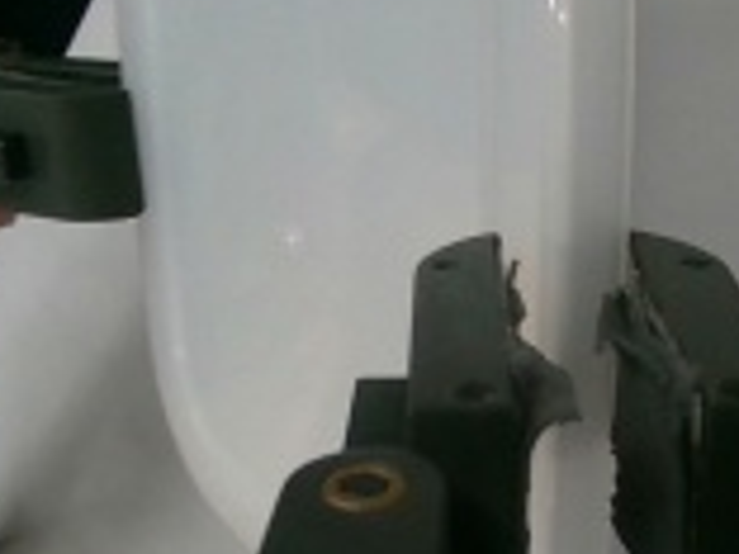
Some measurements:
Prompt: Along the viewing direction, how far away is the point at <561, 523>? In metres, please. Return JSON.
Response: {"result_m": 0.098}

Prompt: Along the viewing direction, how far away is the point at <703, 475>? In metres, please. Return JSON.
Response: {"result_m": 0.071}

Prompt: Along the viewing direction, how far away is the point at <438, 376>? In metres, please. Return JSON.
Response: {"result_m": 0.077}

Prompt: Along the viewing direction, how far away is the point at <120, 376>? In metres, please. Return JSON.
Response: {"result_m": 0.380}

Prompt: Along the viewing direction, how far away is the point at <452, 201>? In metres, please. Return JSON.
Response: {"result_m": 0.123}

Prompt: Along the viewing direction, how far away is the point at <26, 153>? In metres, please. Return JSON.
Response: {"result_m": 0.197}

